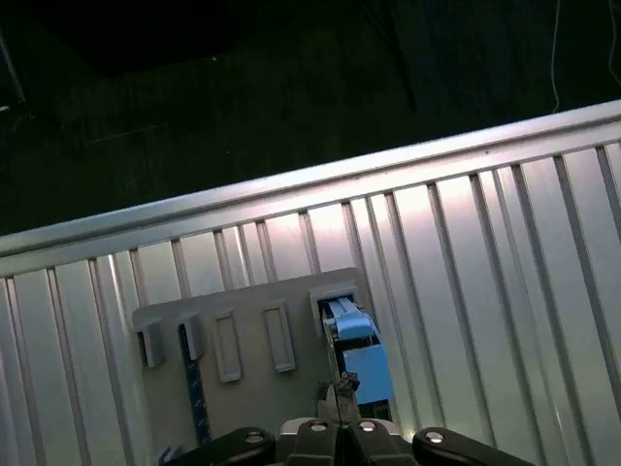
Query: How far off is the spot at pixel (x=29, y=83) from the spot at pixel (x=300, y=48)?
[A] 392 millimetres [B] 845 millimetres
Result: [B] 845 millimetres
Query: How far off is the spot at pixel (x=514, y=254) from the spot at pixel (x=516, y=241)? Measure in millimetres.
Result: 12 millimetres
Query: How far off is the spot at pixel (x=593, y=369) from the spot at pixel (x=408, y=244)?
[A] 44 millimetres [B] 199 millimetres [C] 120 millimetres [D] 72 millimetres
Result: [B] 199 millimetres
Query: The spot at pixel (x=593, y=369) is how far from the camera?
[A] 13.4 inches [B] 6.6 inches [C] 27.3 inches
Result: [A] 13.4 inches
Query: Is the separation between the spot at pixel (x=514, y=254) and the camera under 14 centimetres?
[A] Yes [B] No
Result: [B] No
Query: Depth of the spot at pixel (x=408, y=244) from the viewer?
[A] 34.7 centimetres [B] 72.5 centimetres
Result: [A] 34.7 centimetres
